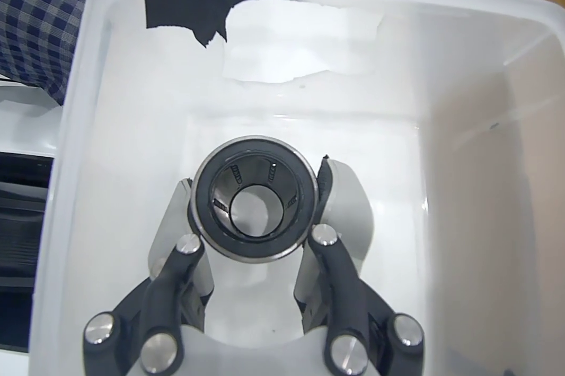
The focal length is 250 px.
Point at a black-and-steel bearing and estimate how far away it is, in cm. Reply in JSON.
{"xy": [205, 199], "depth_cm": 10.7}
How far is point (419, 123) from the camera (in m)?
0.177
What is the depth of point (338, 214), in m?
0.098
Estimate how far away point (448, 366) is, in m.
0.142
